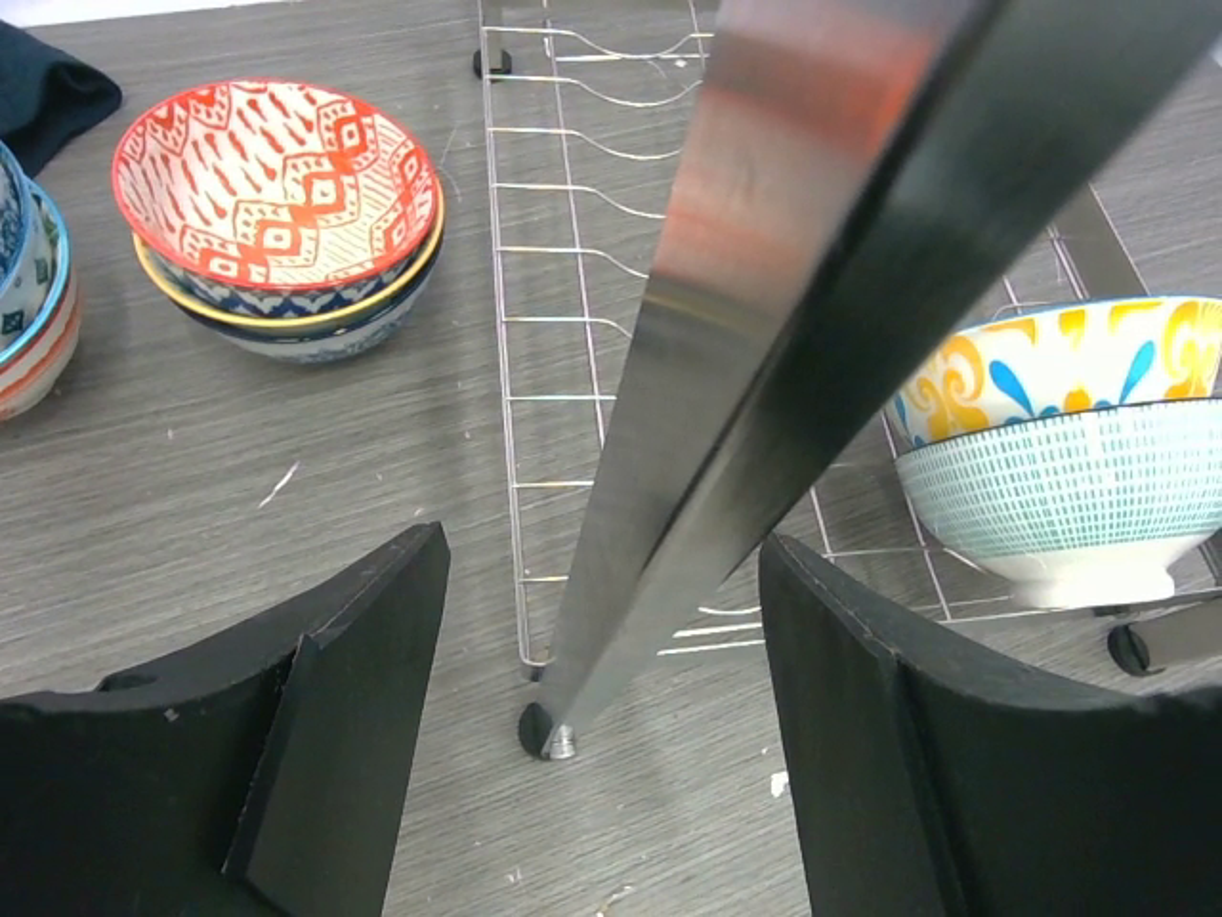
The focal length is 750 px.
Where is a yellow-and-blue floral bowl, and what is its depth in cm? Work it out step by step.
Pixel: (1075, 358)
Endpoints: (1045, 310), (1063, 413)
Size in the image = sqrt((1063 - 1045)^2 + (413 - 310)^2) = 105 px
Physical size ≈ 3.3 cm
Depth = focal length * physical size / size in the image = 750 * 3.3 / 105 = 23.6 cm
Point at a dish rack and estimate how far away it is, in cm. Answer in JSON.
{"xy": [583, 113], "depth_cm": 44.4}
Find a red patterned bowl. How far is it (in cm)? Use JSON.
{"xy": [281, 199], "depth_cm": 33.7}
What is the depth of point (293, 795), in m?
0.079
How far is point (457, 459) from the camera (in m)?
0.337
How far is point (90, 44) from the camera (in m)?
0.427
